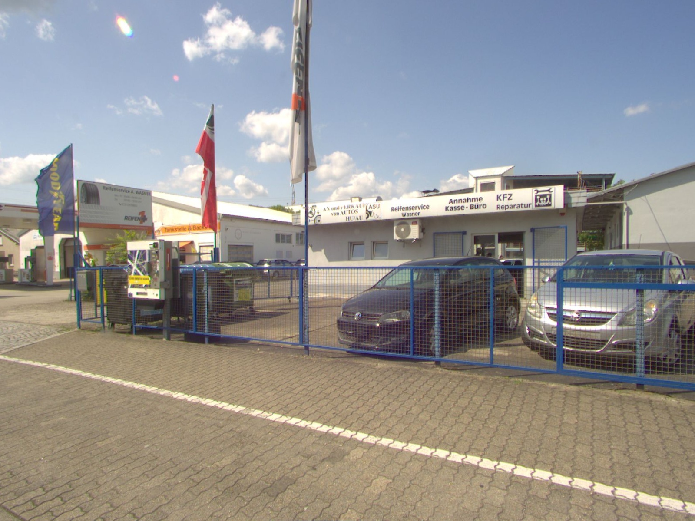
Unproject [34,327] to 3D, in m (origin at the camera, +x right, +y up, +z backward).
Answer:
(-7.04, -1.45, -9.16)

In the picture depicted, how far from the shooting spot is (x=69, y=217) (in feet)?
54.2

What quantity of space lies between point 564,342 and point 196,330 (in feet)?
18.5

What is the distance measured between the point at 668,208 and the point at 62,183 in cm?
3340

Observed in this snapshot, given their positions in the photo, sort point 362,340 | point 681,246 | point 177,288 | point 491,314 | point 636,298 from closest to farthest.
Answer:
point 491,314 → point 636,298 → point 362,340 → point 177,288 → point 681,246

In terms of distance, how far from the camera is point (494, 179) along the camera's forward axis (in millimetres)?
74975

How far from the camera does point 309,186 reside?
626cm

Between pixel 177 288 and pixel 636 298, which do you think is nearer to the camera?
pixel 636 298

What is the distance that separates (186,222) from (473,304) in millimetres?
29600

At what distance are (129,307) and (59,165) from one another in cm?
1161

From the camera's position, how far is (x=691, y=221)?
90.0 feet

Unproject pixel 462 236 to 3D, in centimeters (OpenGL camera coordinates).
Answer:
(381, 76, -1452)

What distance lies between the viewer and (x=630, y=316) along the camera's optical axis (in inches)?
204

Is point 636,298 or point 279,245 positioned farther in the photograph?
point 279,245

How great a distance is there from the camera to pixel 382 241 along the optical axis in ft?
52.2

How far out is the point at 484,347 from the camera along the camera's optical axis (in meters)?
6.81

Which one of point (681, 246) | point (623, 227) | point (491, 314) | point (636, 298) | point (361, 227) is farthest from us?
point (623, 227)

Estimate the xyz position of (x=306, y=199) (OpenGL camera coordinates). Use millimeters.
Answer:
(-611, 853, -6255)

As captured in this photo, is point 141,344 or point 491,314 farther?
point 141,344

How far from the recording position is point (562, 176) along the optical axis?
7073 cm

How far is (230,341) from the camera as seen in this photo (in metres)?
7.90

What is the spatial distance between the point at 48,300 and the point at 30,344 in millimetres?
11215

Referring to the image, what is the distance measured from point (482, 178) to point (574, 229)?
66281 millimetres
